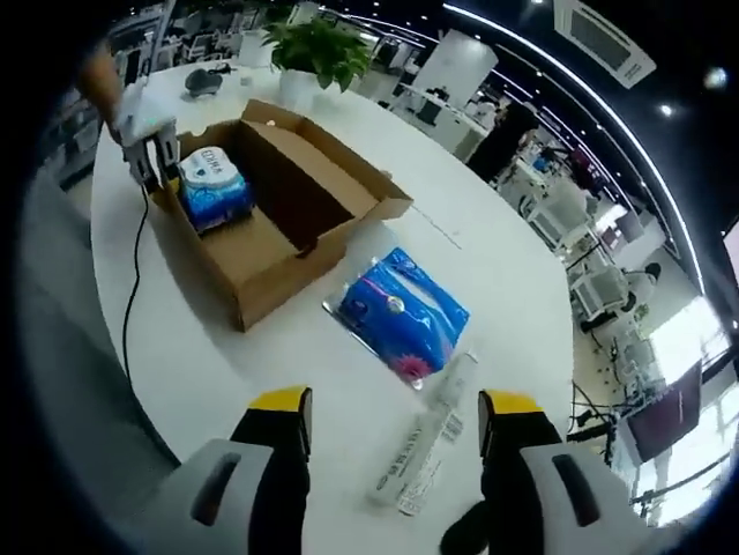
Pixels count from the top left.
(1) What's the camera depth reading for the point at 521,259?
Solution: roughly 643 mm
(2) In terms of distance from the camera, does the point at 305,332 exceed the point at 327,160?
Solution: no
(3) From this vantage point, how far off is the point at 345,286?
Solution: roughly 307 mm
(4) Between the point at 584,261 and the point at 416,355, what's closest to the camera?
Solution: the point at 416,355
(5) What's the range from the camera to the point at 590,296?
Solution: roughly 1913 mm
